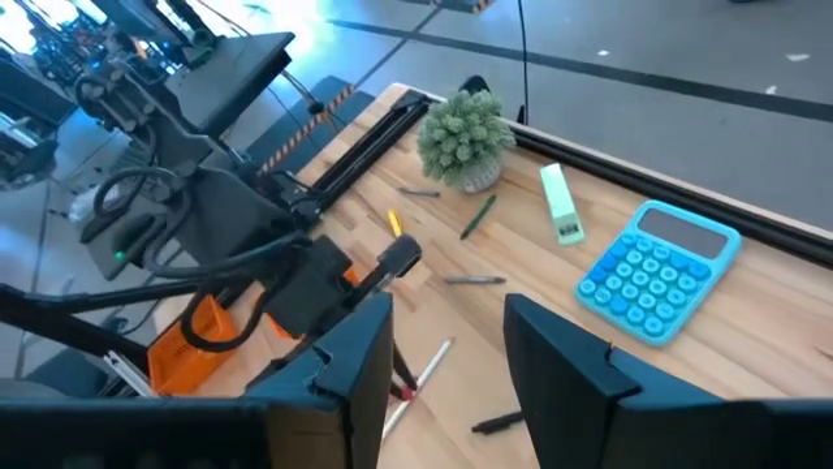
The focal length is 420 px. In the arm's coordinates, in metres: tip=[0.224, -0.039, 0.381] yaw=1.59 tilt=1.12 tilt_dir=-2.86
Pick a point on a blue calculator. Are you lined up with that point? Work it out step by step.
Blue calculator: at (660, 267)
Spot straight below the gripper: below the picture
Error right in the picture ≈ 0.100 m
Error up in the picture ≈ 0.217 m
Picture right, in the arm's axes = (cos(yaw), sin(yaw)) = (cos(1.59), sin(1.59)) = (-0.019, 1.000)
Picture up, in the arm's axes = (-sin(yaw), cos(yaw)) = (-1.000, -0.019)
Move = error right · picture right + error up · picture up = 0.100 · (-0.019, 1.000) + 0.217 · (-1.000, -0.019) = (-0.219, 0.096) m
Target = tip + move = (0.224, -0.039) + (-0.219, 0.096) = (0.005, 0.057) m
Length of the move = √((-0.219)² + 0.096²) = 0.239 m
Lined up (within 0.02 m)? 0.239 ≥ 0.02, so no
